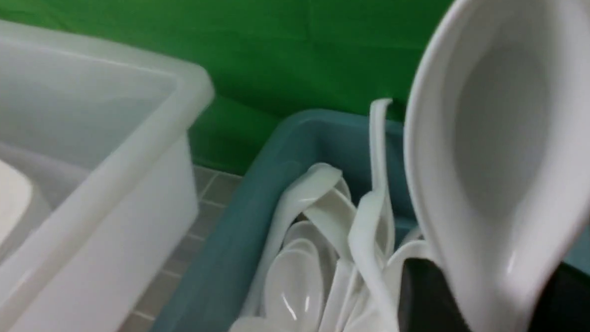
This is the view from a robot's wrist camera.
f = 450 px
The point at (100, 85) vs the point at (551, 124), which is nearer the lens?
point at (551, 124)
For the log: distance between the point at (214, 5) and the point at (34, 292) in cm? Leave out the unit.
23.4
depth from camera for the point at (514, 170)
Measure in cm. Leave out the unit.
11.9
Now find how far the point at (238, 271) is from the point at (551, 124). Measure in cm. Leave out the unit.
23.3
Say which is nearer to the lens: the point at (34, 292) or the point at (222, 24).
point at (34, 292)
